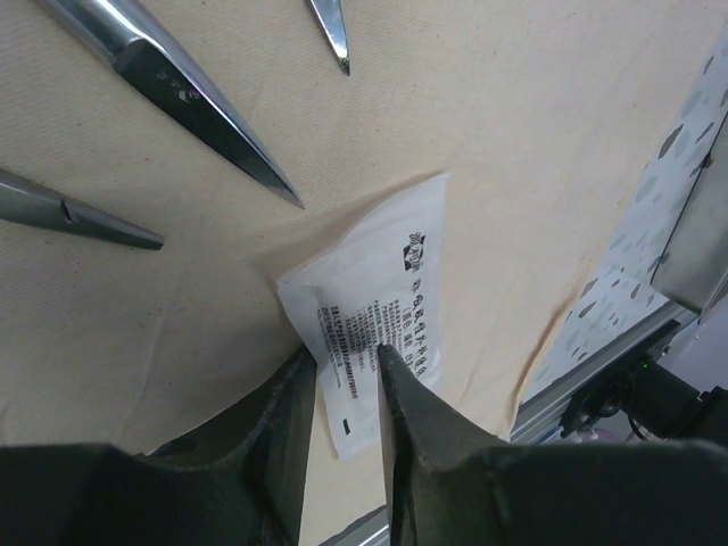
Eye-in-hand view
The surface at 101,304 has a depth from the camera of 0.10 meters.
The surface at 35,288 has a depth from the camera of 0.09 meters.
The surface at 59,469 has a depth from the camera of 0.03 meters.
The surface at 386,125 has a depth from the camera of 0.11 meters.
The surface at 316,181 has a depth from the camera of 0.11 meters.
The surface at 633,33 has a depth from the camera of 0.16 meters.
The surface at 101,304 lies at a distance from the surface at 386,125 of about 0.08 meters.
